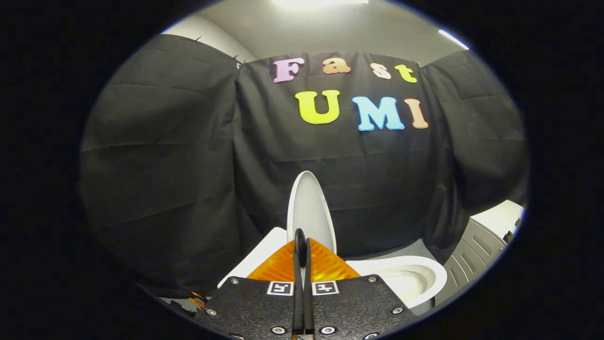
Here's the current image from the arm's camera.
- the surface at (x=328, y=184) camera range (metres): 1.013
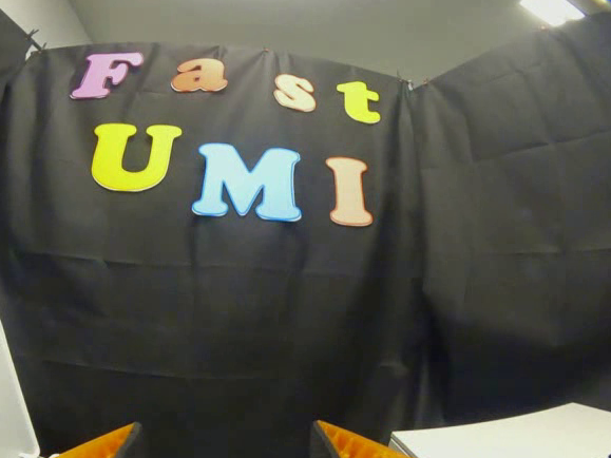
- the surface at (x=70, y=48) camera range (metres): 1.123
